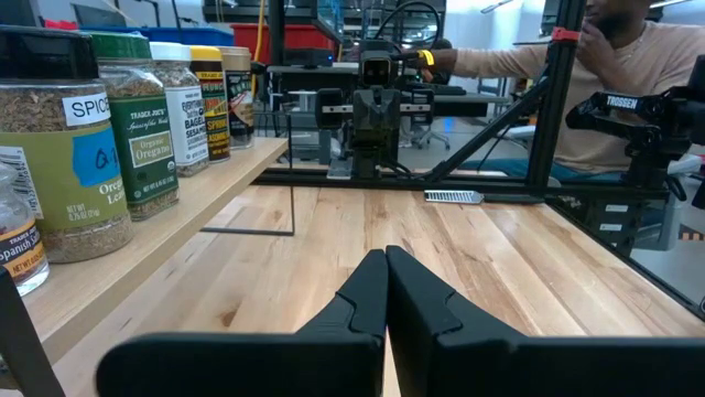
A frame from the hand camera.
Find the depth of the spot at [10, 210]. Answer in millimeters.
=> 145 millimeters or so.
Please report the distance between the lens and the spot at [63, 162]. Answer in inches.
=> Roughly 6.3 inches from the viewpoint.
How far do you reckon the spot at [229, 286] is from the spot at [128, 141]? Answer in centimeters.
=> Straight line: 25.1 centimeters.
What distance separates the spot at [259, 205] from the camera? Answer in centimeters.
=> The depth is 65.9 centimeters.
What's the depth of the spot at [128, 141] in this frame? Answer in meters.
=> Depth: 0.204 meters.
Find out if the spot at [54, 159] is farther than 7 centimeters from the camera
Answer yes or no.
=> yes
